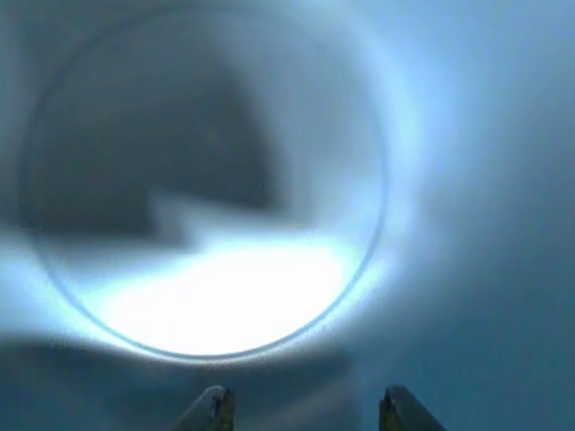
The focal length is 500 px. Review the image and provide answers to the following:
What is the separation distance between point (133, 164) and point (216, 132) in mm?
24

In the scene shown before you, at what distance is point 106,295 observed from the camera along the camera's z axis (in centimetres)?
14.0

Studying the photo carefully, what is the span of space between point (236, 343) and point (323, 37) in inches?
3.56

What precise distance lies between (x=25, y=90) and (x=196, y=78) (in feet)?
0.14

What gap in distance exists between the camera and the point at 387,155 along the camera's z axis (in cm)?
14.3

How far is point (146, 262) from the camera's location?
139mm

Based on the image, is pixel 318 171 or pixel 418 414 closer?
pixel 418 414

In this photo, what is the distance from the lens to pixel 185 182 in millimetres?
136

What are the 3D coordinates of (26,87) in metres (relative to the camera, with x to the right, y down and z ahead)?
(-0.065, -0.032, 0.126)

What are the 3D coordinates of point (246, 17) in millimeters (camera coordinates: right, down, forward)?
(-10, -51, 129)

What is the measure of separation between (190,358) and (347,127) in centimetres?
8.2

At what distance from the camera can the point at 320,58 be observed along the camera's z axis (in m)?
0.14

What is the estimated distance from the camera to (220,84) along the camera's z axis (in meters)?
0.13

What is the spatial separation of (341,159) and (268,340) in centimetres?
5.8

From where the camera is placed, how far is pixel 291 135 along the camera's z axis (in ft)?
0.45

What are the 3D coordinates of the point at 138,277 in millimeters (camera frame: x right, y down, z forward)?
(-42, 18, 140)

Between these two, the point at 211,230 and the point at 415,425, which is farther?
the point at 211,230

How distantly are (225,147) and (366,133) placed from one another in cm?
3.9

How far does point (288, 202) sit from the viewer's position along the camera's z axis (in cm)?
14.2

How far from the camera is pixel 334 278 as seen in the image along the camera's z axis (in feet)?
0.49

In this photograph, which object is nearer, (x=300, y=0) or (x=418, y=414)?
(x=418, y=414)
